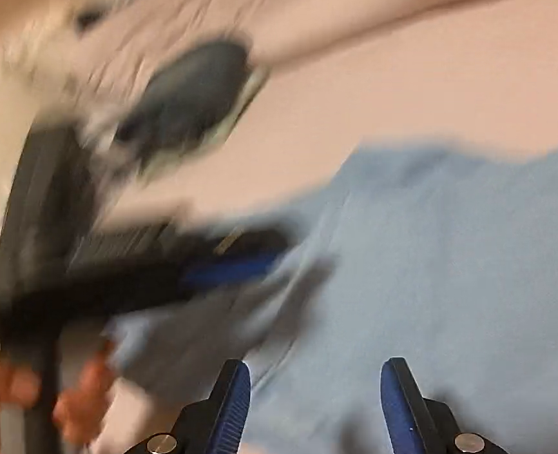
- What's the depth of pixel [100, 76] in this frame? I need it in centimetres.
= 80
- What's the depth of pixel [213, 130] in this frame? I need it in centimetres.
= 64
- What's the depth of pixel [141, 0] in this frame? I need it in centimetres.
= 89
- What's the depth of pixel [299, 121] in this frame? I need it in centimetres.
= 47
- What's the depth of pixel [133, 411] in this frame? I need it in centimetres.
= 31
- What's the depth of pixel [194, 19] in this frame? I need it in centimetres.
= 85
